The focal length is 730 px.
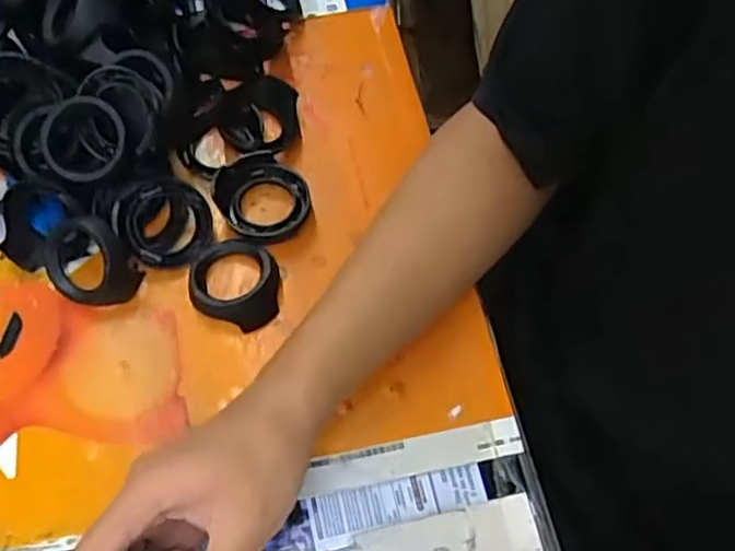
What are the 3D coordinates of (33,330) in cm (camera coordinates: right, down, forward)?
(-22.4, 3.7, 48.8)

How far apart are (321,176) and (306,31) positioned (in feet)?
0.461

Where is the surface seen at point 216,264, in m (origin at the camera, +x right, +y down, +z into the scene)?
(-0.105, -0.008, 0.506)

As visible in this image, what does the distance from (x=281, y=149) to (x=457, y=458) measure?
0.257 m

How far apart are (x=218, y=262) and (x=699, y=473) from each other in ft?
1.085

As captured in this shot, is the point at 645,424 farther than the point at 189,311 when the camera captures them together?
No

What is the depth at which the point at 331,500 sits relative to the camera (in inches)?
17.79

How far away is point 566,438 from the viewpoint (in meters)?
0.546

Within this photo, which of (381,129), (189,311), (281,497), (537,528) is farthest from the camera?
(381,129)

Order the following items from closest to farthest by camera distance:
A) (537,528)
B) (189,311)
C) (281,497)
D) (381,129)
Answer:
(281,497) < (537,528) < (189,311) < (381,129)

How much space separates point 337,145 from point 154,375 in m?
0.214

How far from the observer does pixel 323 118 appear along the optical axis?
0.565 meters

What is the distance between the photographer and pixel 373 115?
1.874 feet

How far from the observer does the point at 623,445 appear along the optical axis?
474 mm

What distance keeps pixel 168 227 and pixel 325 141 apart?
0.133 meters

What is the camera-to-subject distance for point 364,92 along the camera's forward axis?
58.2 centimetres

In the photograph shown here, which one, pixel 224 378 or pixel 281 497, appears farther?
pixel 224 378

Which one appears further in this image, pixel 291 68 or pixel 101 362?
pixel 291 68

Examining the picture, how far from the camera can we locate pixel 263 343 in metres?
0.494

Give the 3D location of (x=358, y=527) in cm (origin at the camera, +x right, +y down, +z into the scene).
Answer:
(-0.6, 15.4, 44.5)

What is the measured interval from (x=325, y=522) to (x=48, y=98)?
0.340m

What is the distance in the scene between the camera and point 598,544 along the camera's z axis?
1.690 feet

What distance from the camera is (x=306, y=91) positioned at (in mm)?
576
